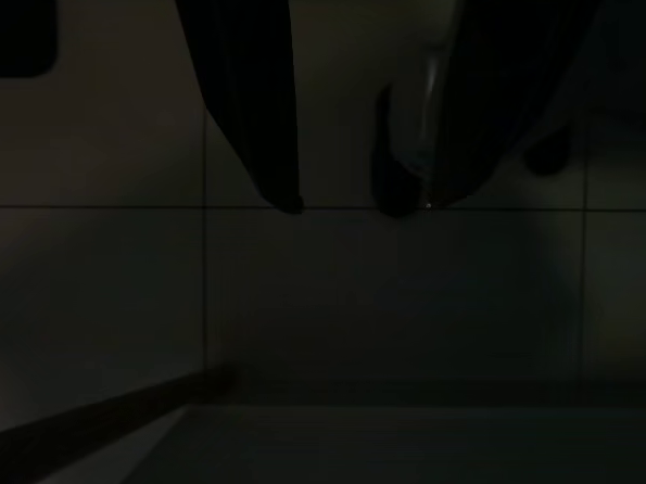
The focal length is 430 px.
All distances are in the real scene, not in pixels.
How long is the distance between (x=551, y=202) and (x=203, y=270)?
544mm

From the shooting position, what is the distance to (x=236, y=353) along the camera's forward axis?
67.9 centimetres

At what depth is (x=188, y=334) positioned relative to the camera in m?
0.679

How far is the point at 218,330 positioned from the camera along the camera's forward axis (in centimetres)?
67.9

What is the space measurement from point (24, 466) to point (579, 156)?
747mm

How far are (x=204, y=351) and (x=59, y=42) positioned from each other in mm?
540

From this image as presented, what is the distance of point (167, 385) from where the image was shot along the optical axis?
53.2 centimetres

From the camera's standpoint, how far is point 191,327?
67.9 cm

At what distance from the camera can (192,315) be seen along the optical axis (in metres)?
0.679

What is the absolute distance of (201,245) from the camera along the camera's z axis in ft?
2.219

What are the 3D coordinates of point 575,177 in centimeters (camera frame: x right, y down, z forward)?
(38.1, -9.7, 64.3)

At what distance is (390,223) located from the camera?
659 mm

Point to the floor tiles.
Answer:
(393, 302)

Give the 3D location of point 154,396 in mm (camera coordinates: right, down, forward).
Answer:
(-194, 178, 490)

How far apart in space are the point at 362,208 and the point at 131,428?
1.369 ft
